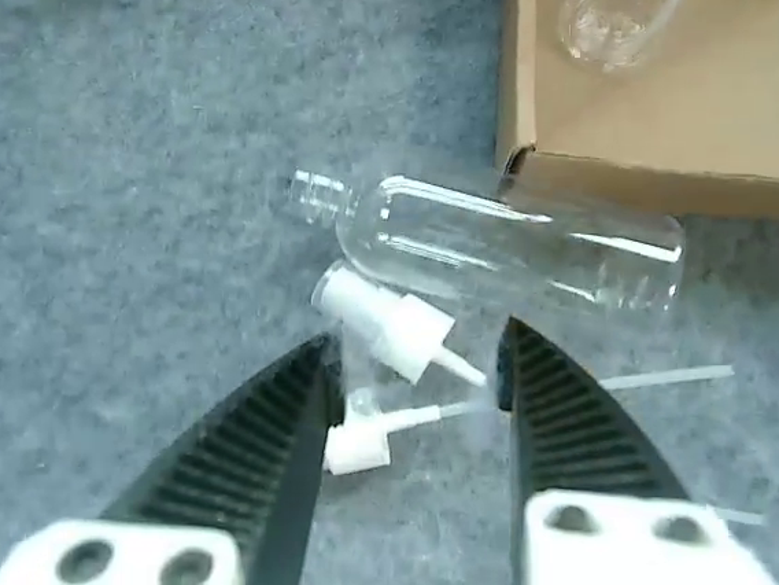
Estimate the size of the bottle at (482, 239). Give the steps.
Physical size ≈ 13.1 cm
Edge pixels: (286, 198), (678, 281)
Apparent size = √((678 − 286)² + (281 − 198)²) = 401 px
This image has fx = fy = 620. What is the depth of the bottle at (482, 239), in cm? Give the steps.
Distance from the camera = focal length × physical size ÷ apparent size = 620 × 13.1 ÷ 401 = 20.3 cm
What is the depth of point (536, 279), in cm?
20.2
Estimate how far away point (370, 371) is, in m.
0.195
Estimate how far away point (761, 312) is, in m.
0.197
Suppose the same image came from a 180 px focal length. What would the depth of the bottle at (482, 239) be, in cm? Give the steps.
Distance from the camera = focal length × physical size ÷ apparent size = 180 × 13.1 ÷ 401 = 5.9 cm
